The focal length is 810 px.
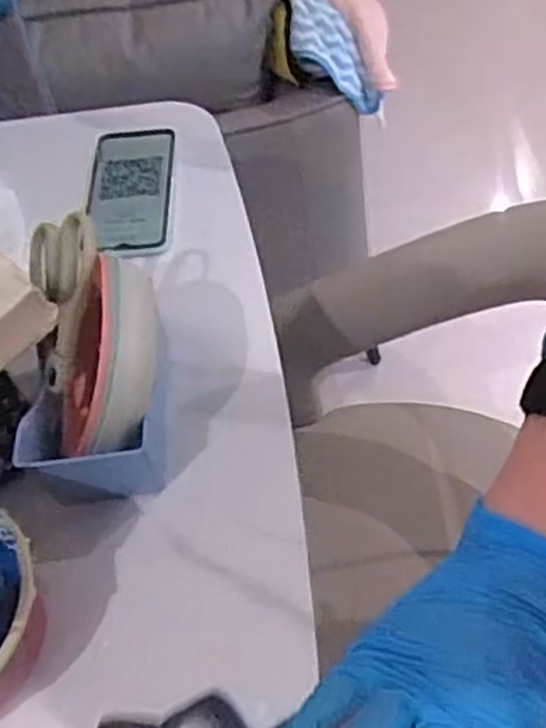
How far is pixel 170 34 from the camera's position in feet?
3.30

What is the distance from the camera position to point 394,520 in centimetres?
85.3

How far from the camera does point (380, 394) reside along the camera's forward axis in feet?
4.73

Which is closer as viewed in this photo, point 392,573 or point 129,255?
point 129,255

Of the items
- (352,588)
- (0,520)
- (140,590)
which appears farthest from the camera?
(352,588)

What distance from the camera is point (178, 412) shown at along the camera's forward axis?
0.61 meters

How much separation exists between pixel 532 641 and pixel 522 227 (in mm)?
512

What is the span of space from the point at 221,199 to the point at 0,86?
38.1cm

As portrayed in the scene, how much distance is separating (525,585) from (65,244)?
0.41m

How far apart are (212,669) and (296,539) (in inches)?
3.91

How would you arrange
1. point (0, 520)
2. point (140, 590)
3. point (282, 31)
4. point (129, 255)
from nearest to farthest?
1. point (0, 520)
2. point (140, 590)
3. point (129, 255)
4. point (282, 31)

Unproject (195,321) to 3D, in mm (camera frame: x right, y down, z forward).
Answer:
(-61, -33, 669)

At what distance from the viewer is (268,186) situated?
112.6 cm

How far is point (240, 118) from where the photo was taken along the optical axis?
3.485 feet

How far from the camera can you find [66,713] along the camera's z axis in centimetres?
49.3

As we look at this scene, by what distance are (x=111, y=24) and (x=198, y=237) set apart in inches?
16.27

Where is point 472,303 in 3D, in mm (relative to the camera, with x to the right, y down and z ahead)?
(188, -57, 750)

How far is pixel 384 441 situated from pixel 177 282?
33.1 cm

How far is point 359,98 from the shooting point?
105.7 centimetres

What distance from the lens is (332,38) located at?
1020mm

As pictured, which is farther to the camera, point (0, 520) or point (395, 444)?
point (395, 444)

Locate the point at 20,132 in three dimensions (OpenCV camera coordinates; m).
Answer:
(-0.234, -0.215, 0.820)
